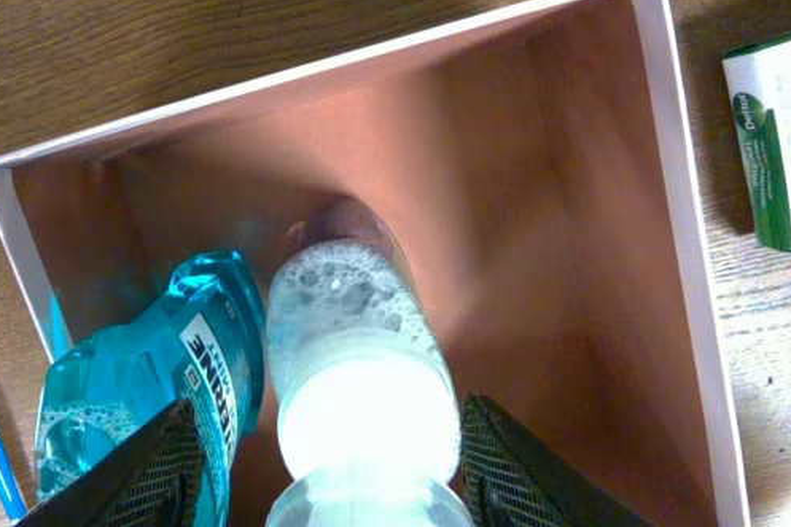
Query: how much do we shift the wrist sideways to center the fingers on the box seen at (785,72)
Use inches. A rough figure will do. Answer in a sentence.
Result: Laterally, the box seen at (785,72) lies away from the gripper tips by 7 in right.
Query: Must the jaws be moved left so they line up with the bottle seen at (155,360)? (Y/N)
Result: Y.
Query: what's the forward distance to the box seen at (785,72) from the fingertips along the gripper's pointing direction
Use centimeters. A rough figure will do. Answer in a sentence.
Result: The along-axis distance from the fingertips to the box seen at (785,72) works out to 14 cm.
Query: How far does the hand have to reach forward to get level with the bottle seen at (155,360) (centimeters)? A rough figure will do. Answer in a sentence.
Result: The bottle seen at (155,360) lies ahead of the gripper tips, along the gripper axis, by 3 cm.
